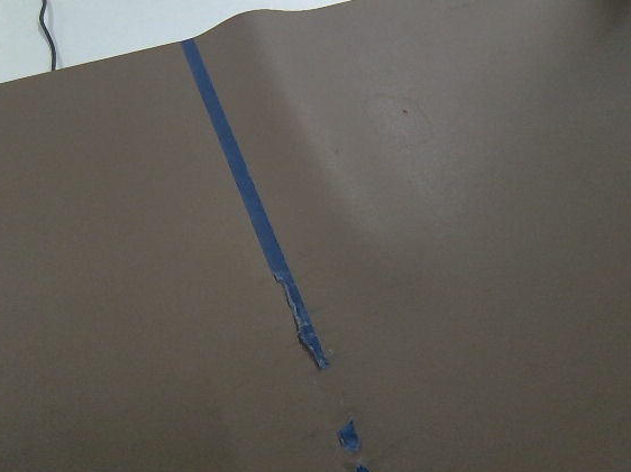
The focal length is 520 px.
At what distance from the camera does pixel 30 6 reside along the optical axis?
53.4cm

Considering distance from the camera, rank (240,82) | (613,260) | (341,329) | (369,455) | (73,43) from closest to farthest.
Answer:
(369,455), (341,329), (613,260), (240,82), (73,43)

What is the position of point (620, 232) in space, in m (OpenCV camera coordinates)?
(0.185, -0.002, 0.319)

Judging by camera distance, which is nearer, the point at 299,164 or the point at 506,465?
the point at 506,465

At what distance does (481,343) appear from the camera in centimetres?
28.3

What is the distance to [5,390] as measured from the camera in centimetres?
26.0

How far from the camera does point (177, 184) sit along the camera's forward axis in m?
0.321

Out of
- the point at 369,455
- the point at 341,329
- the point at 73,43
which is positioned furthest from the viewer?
the point at 73,43

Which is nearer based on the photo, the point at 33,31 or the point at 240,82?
the point at 240,82

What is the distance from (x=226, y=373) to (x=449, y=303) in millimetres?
127

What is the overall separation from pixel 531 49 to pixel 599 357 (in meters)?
0.233

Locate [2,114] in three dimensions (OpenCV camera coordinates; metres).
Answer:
(-0.206, -0.080, 0.340)

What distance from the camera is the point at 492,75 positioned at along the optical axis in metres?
0.378

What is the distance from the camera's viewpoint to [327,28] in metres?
0.393

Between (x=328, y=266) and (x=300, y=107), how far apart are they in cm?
12.0

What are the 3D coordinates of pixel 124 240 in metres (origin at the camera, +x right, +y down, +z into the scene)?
(-0.111, 0.003, 0.302)

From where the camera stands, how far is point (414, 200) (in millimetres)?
325

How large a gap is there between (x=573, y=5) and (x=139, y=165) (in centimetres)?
36.0

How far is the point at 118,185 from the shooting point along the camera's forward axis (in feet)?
1.046

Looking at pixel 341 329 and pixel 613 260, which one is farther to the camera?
pixel 613 260

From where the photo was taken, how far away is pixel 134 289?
0.288m

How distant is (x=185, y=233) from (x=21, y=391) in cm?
11.6

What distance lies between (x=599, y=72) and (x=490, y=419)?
27.3 centimetres
